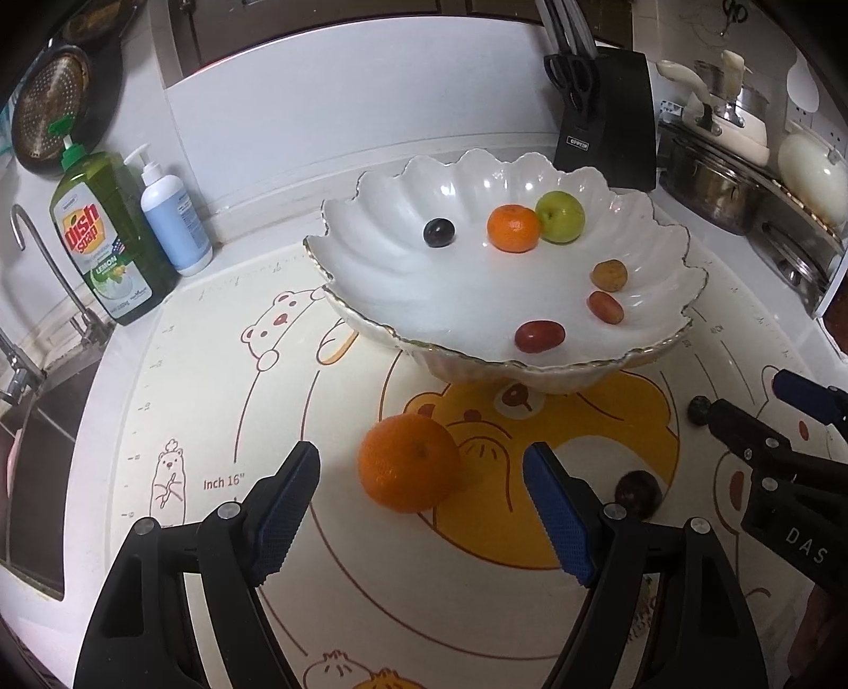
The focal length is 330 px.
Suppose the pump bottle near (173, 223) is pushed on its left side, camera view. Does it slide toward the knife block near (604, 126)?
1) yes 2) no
1) yes
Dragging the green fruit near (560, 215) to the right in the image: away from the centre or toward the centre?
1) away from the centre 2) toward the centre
1) away from the centre
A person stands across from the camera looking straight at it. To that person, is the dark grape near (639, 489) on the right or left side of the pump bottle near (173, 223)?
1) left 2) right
1) left
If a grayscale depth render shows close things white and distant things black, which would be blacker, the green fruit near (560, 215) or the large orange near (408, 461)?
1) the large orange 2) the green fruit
2) the green fruit
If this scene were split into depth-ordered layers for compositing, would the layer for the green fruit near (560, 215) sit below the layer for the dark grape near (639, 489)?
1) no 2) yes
2) yes
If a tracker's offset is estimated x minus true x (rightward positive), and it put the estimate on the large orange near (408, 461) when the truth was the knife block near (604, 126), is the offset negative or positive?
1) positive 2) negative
2) negative
